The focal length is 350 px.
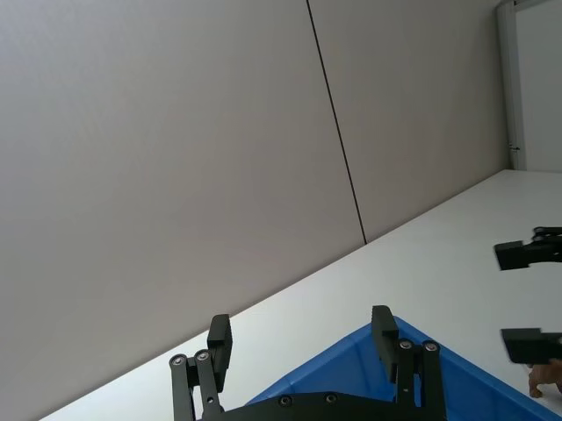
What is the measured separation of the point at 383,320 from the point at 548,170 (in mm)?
787

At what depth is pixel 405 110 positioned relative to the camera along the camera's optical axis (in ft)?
2.153

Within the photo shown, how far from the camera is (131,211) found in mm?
469

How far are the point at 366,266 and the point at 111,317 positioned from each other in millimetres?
396

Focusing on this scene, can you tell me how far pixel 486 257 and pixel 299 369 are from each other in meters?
0.362

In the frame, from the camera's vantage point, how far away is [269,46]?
0.523m

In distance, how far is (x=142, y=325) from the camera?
0.495m

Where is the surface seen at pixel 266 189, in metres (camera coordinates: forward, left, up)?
(0.556, 0.026, 0.026)

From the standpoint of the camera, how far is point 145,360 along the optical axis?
503mm

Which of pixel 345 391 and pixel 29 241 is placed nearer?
pixel 345 391

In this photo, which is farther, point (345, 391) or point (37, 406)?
point (37, 406)

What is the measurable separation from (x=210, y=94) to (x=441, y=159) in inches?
19.46

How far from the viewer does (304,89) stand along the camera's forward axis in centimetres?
56.0

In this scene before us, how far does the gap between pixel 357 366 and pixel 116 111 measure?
41.4cm

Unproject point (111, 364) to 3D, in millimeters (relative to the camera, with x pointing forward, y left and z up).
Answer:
(482, 241, -224)

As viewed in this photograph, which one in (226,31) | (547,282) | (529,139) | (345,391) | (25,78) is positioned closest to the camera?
(345,391)

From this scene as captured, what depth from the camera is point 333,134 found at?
597 mm

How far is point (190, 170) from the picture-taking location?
1.632ft

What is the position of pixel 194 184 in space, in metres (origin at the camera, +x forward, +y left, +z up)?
(0.503, 0.128, 0.030)

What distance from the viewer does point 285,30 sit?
531 millimetres

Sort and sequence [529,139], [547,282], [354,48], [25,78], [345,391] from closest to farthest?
[345,391] < [25,78] < [547,282] < [354,48] < [529,139]

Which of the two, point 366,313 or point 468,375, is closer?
point 468,375

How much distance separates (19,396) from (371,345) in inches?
17.51
